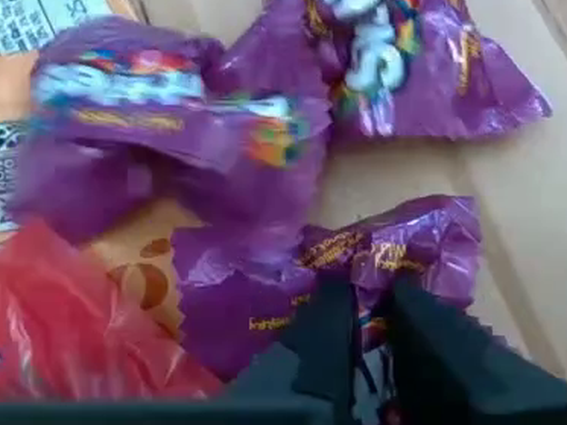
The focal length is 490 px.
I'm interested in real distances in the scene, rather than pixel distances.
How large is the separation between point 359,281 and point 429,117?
0.047m

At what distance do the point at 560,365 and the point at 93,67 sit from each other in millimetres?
135

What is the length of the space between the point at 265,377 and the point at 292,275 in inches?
1.58

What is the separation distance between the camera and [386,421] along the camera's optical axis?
91 millimetres

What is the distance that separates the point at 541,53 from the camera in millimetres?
134

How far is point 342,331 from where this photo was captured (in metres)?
0.078

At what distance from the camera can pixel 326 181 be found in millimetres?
133

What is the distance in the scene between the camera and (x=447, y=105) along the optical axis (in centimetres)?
12.0

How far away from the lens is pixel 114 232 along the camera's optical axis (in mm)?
114

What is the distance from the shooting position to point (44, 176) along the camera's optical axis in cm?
10.7

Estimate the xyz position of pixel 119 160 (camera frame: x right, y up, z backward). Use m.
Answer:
(-0.034, 0.011, -0.107)

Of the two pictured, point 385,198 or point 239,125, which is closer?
point 239,125

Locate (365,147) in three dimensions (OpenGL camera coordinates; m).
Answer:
(0.023, 0.018, -0.134)

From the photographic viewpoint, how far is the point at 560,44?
0.441 feet

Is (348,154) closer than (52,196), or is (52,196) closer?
(52,196)

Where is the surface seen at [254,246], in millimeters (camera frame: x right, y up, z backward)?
(-6, -7, -107)

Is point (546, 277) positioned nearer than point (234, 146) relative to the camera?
No

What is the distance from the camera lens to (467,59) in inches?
4.75

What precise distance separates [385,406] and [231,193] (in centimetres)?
5.2

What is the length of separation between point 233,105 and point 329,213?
4.1 centimetres

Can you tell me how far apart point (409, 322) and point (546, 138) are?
0.080 m
